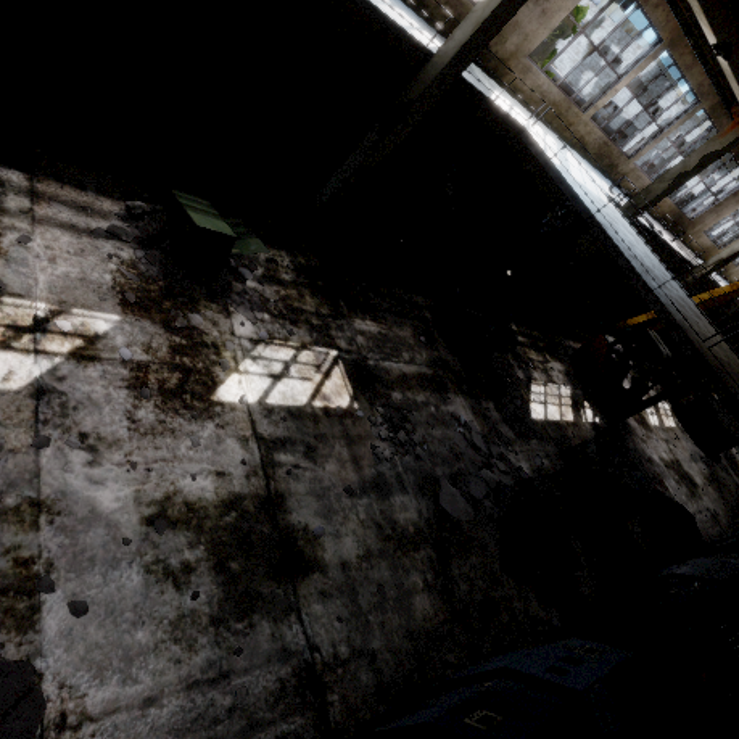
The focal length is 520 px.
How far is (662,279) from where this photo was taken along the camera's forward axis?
12689 mm

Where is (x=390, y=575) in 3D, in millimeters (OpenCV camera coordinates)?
(257, 2868, 7502)

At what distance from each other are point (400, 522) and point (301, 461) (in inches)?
75.4

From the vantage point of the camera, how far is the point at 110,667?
4616 mm

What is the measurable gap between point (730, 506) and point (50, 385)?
23.5 m

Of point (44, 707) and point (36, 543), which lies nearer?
point (44, 707)

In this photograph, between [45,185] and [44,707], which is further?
[45,185]

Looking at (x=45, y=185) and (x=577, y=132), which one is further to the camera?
(x=577, y=132)

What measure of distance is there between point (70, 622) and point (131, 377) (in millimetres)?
2759

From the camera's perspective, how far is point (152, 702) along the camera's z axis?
472 cm

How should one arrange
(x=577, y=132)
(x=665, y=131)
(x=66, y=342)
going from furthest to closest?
1. (x=665, y=131)
2. (x=577, y=132)
3. (x=66, y=342)

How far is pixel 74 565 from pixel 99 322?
298cm

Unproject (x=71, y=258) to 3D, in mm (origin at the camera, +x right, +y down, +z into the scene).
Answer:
(-4030, -1502, 6533)

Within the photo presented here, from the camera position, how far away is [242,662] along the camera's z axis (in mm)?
5461

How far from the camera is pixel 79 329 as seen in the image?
6087 mm

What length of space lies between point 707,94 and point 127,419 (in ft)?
68.9

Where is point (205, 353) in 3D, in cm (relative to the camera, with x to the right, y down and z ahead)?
(-240, -24, 728)

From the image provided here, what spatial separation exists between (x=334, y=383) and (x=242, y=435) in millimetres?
2336

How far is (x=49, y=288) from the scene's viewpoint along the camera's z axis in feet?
19.9

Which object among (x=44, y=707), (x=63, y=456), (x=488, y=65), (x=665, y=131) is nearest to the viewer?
(x=44, y=707)

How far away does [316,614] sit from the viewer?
20.9 ft

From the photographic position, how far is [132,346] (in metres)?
6.49

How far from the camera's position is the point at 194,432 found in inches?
255
